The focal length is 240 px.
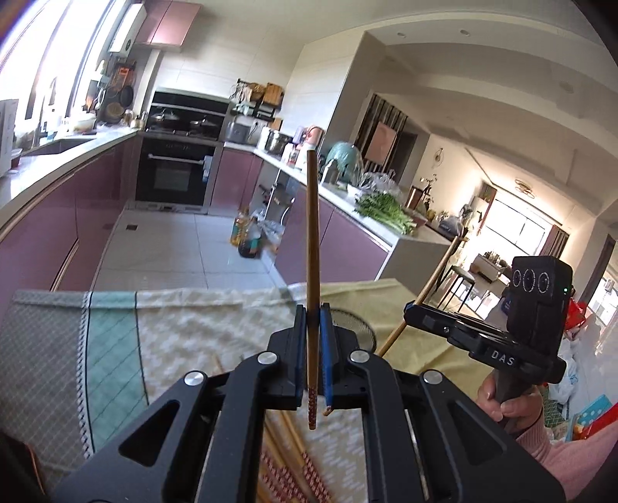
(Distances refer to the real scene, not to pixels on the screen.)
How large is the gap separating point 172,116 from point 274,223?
5.133 feet

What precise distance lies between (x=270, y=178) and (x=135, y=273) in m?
1.340

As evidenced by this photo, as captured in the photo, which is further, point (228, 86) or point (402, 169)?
point (402, 169)

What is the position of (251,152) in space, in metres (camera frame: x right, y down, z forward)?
(-0.605, -0.992, 2.217)

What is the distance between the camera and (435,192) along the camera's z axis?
4781mm

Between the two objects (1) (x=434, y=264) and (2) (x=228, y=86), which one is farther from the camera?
(2) (x=228, y=86)

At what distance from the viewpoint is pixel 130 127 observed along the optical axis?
155.9 cm

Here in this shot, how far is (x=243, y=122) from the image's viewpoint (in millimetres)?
2460

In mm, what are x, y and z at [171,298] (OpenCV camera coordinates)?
(-225, 76, 329)

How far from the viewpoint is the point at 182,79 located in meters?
1.830

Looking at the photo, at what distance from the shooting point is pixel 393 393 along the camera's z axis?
6.0 cm

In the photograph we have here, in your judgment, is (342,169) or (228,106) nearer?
(342,169)

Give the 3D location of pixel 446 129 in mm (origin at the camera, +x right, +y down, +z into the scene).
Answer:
(2678, -2390, 3727)

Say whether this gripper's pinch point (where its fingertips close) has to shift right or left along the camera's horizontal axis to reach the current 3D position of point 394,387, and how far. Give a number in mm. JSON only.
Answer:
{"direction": "right", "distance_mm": 27}

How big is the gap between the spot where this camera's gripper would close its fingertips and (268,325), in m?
0.273

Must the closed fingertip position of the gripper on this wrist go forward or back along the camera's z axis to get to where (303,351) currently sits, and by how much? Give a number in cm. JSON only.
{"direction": "back", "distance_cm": 4.6}

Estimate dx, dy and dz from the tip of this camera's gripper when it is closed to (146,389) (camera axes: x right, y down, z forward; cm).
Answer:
(-19.4, 13.0, 6.3)

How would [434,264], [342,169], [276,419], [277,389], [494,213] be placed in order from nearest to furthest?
[277,389]
[276,419]
[434,264]
[342,169]
[494,213]

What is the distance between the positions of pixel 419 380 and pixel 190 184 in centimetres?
249.2

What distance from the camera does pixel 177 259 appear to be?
155.9cm

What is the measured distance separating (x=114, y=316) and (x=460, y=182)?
668.3cm

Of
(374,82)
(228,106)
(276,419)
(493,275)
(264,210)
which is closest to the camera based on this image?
(276,419)

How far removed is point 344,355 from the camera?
0.277ft

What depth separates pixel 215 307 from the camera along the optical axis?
1.181ft

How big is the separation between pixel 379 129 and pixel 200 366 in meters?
4.002

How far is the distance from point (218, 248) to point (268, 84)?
6.704ft

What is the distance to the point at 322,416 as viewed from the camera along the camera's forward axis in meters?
0.256
